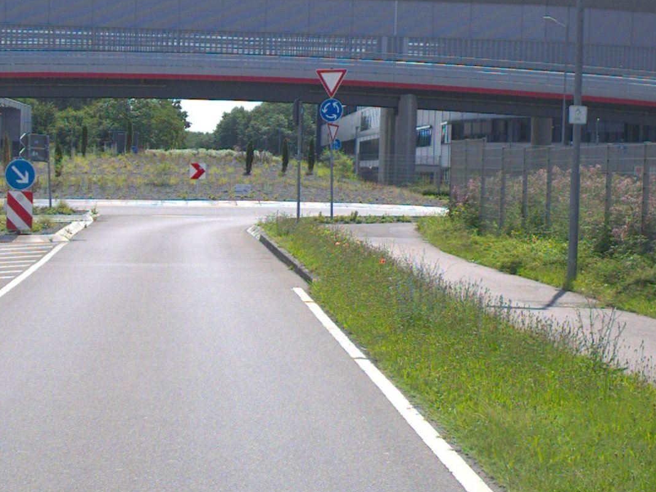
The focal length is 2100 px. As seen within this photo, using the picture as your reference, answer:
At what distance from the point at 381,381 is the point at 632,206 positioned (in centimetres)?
1809

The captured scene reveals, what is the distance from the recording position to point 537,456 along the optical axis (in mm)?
10461

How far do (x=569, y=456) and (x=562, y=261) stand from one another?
2230cm

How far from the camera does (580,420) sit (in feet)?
38.5

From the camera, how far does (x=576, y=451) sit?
10631 millimetres

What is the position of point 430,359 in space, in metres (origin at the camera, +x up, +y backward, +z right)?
(-0.82, -15.50, 0.75)

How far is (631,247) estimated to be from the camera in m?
31.9

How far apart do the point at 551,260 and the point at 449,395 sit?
63.2ft

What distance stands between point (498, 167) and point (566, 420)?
112 feet

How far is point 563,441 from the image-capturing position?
10.8 m

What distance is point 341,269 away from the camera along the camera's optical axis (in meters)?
27.1

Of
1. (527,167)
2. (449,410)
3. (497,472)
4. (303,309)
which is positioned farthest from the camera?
(527,167)

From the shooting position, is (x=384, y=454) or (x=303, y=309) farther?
(x=303, y=309)

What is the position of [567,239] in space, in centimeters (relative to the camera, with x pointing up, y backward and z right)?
(9, -3336, 376)

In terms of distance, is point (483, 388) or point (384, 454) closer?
point (384, 454)

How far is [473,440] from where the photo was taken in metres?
11.6

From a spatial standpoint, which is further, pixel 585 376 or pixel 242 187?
pixel 242 187

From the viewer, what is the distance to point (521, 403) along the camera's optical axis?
13.0m

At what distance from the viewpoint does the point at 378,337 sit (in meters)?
18.1

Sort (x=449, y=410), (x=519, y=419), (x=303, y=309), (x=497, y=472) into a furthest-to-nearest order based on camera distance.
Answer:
(x=303, y=309) → (x=449, y=410) → (x=519, y=419) → (x=497, y=472)

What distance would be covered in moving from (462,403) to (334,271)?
13019 millimetres

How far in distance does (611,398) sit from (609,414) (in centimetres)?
102

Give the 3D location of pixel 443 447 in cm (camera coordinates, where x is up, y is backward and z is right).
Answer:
(-107, -1128, 61)
